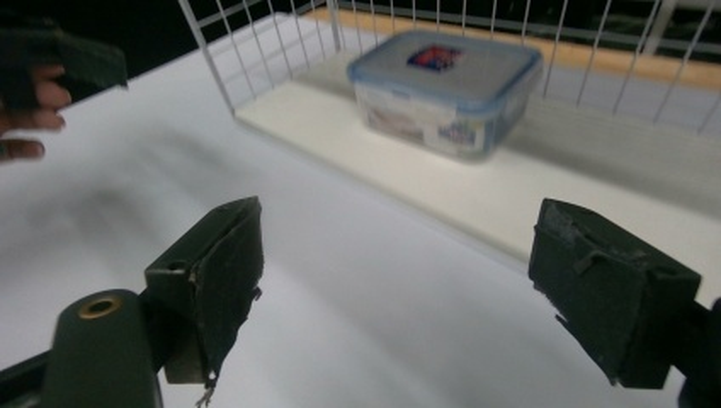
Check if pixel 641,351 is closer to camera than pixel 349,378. yes
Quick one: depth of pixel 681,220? Pixel 681,220 sits about 20 cm away.
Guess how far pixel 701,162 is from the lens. Pixel 701,162 sits about 23 cm away.
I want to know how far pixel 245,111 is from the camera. Close to 36 cm.
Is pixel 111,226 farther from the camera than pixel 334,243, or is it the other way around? Pixel 111,226, I'd say.
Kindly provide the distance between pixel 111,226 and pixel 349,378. I get 23 cm.
